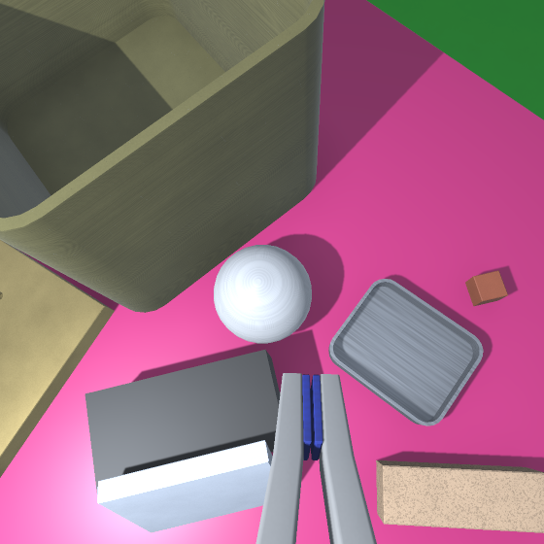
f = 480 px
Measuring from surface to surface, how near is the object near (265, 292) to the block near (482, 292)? approximately 12.2 centimetres
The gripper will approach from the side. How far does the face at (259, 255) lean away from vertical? approximately 53°
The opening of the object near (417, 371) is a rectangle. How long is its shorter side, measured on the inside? approximately 7.1 centimetres
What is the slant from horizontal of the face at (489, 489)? approximately 0°
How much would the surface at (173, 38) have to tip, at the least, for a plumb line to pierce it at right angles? approximately 0°
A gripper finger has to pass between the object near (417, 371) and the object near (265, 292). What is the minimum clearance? approximately 2.6 centimetres
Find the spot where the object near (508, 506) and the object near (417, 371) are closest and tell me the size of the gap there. approximately 2.5 centimetres
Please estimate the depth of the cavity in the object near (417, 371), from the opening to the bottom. approximately 1.4 centimetres
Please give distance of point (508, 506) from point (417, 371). approximately 10.1 centimetres
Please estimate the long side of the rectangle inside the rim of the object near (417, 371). approximately 8.9 centimetres
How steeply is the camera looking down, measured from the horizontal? approximately 74°
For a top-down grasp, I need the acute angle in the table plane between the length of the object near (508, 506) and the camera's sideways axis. approximately 2°
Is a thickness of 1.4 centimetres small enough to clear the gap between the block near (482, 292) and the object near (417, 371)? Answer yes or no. yes
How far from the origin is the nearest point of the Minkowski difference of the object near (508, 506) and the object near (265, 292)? approximately 10.5 centimetres
